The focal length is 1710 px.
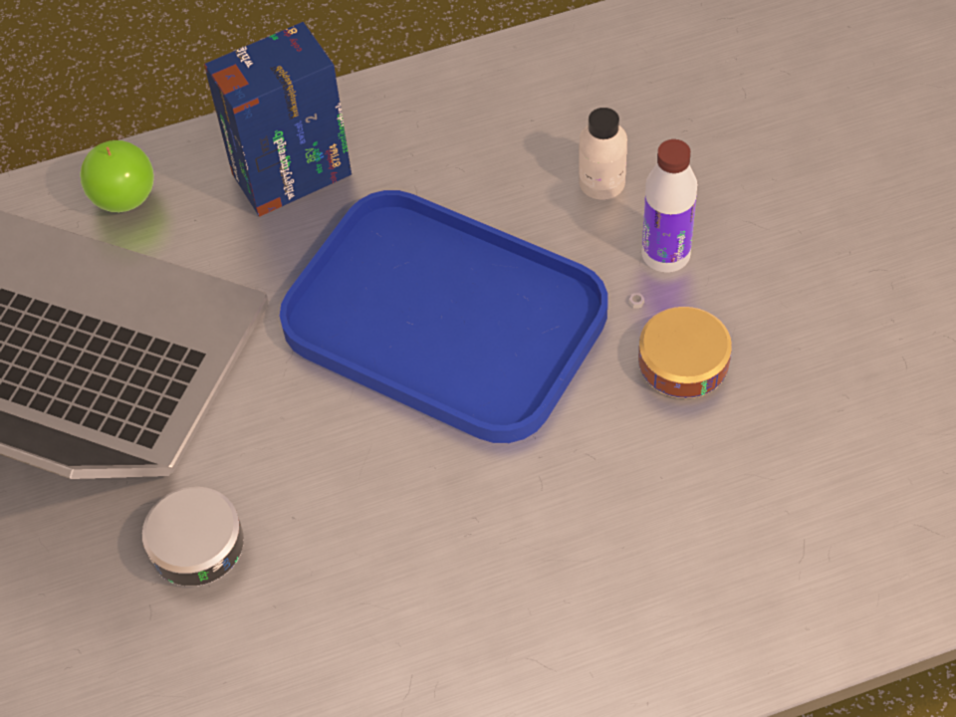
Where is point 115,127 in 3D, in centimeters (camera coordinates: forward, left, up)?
(297.7, 63.2, 40.2)

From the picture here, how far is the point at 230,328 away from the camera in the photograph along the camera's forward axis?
1.636 m

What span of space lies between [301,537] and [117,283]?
0.339 m

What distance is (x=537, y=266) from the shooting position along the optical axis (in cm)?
167.1

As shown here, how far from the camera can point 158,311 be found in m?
1.650

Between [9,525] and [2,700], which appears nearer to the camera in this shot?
[2,700]

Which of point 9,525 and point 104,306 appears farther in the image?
point 104,306

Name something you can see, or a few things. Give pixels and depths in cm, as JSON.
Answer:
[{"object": "can", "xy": [193, 536], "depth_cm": 148.7}]

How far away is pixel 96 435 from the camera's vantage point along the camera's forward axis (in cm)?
157.5

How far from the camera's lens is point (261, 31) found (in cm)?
309.1

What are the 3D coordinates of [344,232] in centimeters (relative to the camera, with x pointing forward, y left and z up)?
(169.2, 13.3, 12.5)

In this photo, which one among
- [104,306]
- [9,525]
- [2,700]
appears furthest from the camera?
[104,306]

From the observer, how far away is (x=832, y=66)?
1.803 m

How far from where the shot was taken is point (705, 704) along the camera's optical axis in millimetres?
1418

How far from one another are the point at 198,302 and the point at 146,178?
0.483 ft

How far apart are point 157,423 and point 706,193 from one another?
0.588 meters

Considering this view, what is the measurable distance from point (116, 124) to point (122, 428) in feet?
4.962

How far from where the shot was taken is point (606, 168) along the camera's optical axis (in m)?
1.678
